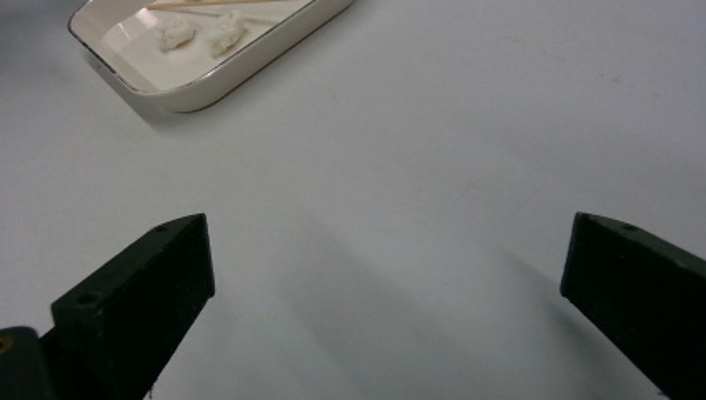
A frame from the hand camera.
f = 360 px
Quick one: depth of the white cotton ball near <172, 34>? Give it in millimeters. The distance from the camera to the white cotton ball near <172, 34> comes out to 222 mm.
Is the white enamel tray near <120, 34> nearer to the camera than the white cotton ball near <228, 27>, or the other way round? Between the white cotton ball near <228, 27> and the white enamel tray near <120, 34>, the one that comes first in depth is the white cotton ball.
